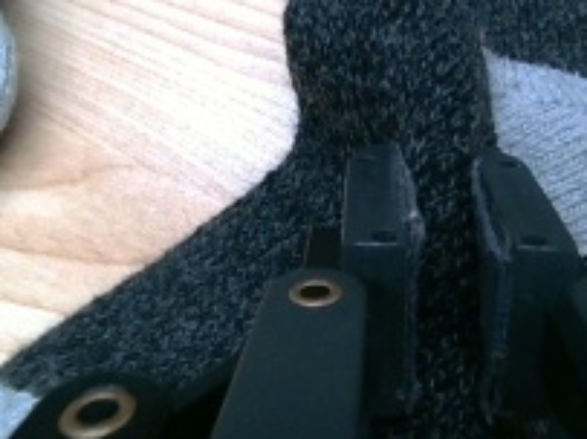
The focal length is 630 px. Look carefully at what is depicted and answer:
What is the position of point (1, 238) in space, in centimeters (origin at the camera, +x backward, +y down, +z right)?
(-15.0, 0.4, -6.4)

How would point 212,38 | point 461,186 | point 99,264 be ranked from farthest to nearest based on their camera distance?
point 212,38, point 99,264, point 461,186

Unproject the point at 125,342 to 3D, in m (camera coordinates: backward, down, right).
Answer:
(-0.104, 0.019, -0.026)

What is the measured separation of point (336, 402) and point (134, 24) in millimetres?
141

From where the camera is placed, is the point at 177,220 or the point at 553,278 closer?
the point at 553,278

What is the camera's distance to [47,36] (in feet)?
0.57

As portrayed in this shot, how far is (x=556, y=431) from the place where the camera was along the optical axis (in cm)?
7.2

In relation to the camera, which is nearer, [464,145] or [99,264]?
[464,145]

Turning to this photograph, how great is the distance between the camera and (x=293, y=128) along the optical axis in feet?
0.49

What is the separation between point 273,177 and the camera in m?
0.13

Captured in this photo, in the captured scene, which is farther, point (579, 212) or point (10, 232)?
point (10, 232)

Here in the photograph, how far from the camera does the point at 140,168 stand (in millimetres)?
152

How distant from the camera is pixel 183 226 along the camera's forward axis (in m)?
0.14

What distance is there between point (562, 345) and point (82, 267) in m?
0.11

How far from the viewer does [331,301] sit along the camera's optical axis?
7.0cm

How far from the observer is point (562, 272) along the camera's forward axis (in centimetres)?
7.3

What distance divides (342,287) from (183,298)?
42 millimetres

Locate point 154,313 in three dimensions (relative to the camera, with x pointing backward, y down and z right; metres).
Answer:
(-0.106, 0.015, -0.022)

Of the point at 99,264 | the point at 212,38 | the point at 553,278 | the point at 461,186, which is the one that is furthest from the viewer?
the point at 212,38

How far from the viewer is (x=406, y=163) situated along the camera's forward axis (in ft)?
0.34

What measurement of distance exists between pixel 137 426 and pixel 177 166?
98 millimetres

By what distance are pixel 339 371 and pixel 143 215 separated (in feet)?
0.32

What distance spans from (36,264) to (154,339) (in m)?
0.06
